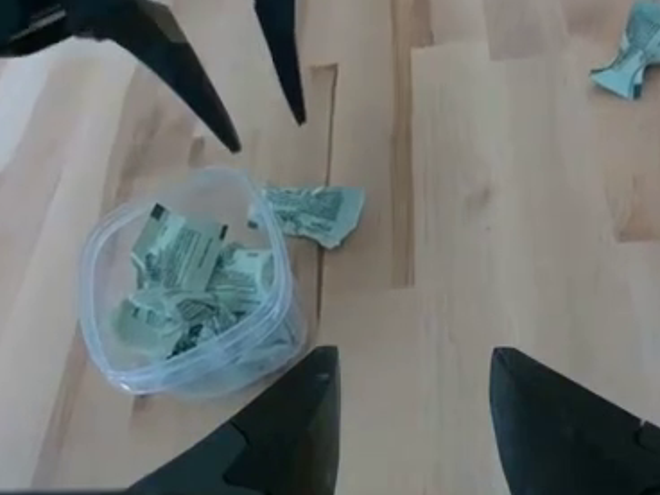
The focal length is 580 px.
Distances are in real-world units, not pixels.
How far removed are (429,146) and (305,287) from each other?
9.7cm

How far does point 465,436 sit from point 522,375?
14.1cm

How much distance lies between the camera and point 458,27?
337mm

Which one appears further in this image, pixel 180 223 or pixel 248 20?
pixel 248 20

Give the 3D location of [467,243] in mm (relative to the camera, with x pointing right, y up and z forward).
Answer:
(63, 2, 262)

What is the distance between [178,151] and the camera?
1.145ft

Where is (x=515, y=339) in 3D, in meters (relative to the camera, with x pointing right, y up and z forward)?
(0.076, -0.038, 0.232)

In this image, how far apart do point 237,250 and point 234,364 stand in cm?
4.7

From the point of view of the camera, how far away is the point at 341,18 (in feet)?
1.21

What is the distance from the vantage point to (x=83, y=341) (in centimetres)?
29.5

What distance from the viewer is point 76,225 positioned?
0.34 m

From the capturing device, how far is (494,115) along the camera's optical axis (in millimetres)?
296

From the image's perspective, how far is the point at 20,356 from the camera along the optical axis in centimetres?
30.2

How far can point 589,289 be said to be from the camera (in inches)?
9.21

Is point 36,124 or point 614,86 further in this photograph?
point 36,124

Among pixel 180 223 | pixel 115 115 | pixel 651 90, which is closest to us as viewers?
pixel 180 223

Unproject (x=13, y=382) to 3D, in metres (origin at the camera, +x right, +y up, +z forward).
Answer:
(-0.157, -0.068, 0.294)

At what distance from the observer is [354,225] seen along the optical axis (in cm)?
27.9

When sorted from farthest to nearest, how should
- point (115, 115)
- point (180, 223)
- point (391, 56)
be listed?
point (115, 115) → point (391, 56) → point (180, 223)

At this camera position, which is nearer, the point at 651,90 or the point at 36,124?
the point at 651,90

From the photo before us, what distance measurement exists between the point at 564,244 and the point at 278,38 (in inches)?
5.86

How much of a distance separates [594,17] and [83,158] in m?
0.31

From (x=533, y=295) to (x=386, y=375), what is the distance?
0.232ft
